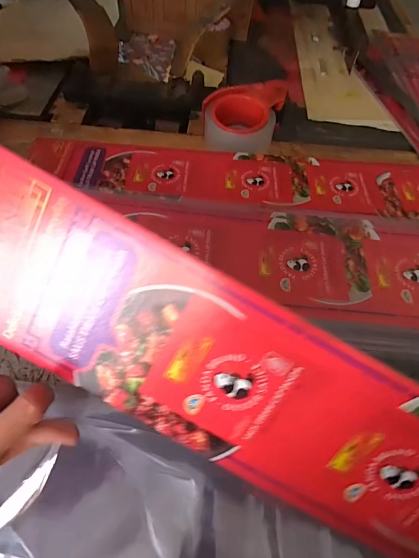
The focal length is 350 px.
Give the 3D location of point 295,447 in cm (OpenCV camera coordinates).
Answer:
(5.0, 9.8, 20.5)

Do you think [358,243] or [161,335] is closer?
[161,335]

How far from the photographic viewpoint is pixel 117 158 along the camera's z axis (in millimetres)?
433

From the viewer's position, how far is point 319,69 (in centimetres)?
66.3

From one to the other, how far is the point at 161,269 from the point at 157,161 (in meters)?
0.290

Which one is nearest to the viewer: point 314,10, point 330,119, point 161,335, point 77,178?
point 161,335

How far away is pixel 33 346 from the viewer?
206 millimetres

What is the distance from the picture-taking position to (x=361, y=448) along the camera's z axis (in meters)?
0.198

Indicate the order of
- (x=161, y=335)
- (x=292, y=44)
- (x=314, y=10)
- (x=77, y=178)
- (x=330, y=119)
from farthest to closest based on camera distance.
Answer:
1. (x=314, y=10)
2. (x=292, y=44)
3. (x=330, y=119)
4. (x=77, y=178)
5. (x=161, y=335)

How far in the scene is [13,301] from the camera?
20.0cm

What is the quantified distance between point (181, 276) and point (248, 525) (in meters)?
0.240

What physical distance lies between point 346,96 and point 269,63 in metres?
0.170

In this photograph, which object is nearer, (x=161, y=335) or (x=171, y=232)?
(x=161, y=335)

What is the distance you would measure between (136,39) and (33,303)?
70.0cm

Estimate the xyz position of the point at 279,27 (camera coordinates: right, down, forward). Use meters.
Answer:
(0.152, -0.551, 0.775)

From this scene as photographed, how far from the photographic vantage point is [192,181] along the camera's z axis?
41.7cm

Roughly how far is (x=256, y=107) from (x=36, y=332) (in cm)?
42.9

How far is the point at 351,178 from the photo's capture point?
17.11 inches

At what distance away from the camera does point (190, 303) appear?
185mm

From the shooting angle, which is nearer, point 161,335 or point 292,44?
point 161,335

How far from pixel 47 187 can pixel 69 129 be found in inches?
16.85

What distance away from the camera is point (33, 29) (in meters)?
0.727

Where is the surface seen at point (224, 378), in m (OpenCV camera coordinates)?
(0.008, 0.055, 0.197)
